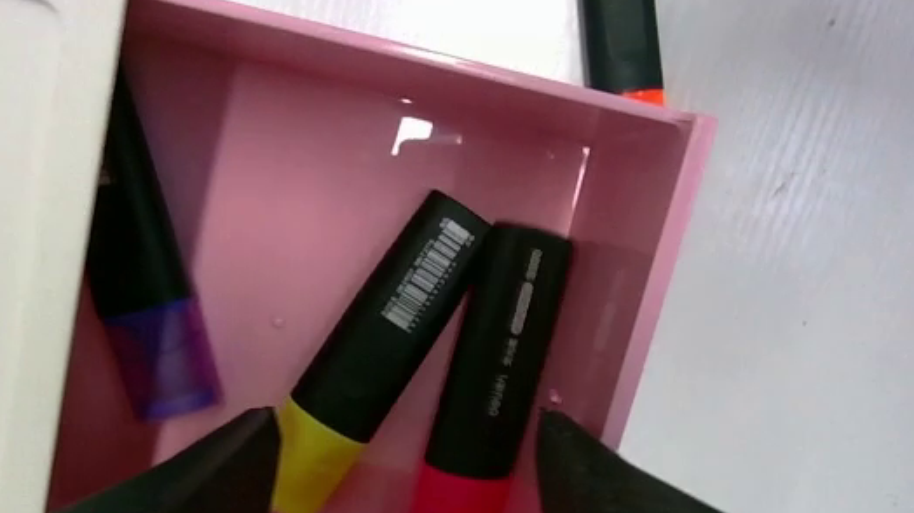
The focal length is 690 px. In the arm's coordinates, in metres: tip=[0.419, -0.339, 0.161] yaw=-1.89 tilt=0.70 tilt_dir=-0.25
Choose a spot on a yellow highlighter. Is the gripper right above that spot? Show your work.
Yellow highlighter: at (377, 348)
Spot straight below the gripper: (418, 375)
Error right in the image ≈ -0.010 m
Error up in the image ≈ 0.009 m
Image right, in the arm's axes = (cos(yaw), sin(yaw)) = (cos(-1.89), sin(-1.89)) = (-0.314, -0.949)
Image up, in the arm's axes = (-sin(yaw), cos(yaw)) = (0.949, -0.314)
Move = error right × image right + error up × image up = -0.010 × (-0.314, -0.949) + 0.009 × (0.949, -0.314) = (0.012, 0.007) m
Target = tip + move = (0.419, -0.339) + (0.012, 0.007) = (0.431, -0.332) m
Length of the move = √(0.012² + 0.007²) = 0.014 m
Lined up (within 0.02 m)? 0.014 < 0.02, so yes
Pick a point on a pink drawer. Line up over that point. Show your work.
Pink drawer: at (299, 135)
Spot straight below the gripper: (418, 375)
Error right in the image ≈ -0.033 m
Error up in the image ≈ 0.067 m
Image right, in the arm's axes = (cos(yaw), sin(yaw)) = (cos(-1.89), sin(-1.89)) = (-0.314, -0.949)
Image up, in the arm's axes = (-sin(yaw), cos(yaw)) = (0.949, -0.314)
Move = error right × image right + error up × image up = -0.033 × (-0.314, -0.949) + 0.067 × (0.949, -0.314) = (0.074, 0.010) m
Target = tip + move = (0.419, -0.339) + (0.074, 0.010) = (0.493, -0.329) m
Length of the move = √(0.074² + 0.010²) = 0.075 m
Already lined up (within 0.02 m)? 0.075 ≥ 0.02, so no
